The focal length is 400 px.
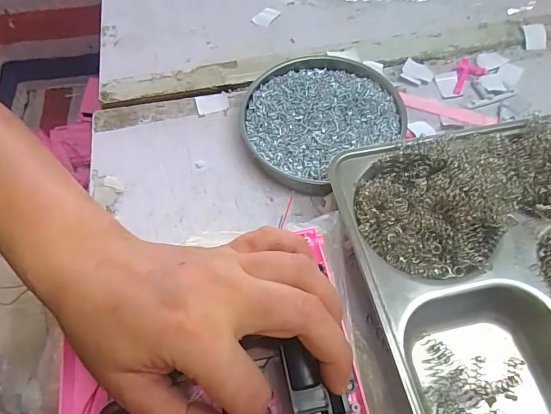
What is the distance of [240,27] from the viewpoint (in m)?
0.42

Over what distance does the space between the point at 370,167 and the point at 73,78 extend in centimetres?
124.8

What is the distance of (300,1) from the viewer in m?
0.44

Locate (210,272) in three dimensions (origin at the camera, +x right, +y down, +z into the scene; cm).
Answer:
(-3.0, 3.1, 18.9)

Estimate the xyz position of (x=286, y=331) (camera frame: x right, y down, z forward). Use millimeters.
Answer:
(5, 55, 180)

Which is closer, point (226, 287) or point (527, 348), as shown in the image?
point (226, 287)

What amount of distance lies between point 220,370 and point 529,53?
421 millimetres

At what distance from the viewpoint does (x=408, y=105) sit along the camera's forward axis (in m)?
0.37

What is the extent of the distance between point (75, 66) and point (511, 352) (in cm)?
133.0

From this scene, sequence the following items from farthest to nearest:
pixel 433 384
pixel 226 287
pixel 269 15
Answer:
pixel 269 15, pixel 433 384, pixel 226 287

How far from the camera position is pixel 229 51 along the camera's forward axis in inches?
15.86

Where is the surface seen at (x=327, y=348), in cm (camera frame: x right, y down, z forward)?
(2.3, 6.3, 18.1)

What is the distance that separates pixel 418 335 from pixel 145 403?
0.17 m

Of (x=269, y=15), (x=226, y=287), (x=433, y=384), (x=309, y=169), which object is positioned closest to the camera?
(x=226, y=287)

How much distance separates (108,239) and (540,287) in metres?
0.26

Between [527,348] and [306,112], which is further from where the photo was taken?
[306,112]

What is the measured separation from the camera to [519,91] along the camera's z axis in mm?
372

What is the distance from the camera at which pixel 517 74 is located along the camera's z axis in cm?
38.3

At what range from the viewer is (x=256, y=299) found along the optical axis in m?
0.18

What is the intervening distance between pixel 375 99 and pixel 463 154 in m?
0.10

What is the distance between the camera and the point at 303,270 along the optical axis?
19.5cm

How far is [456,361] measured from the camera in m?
0.26

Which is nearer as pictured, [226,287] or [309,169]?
[226,287]
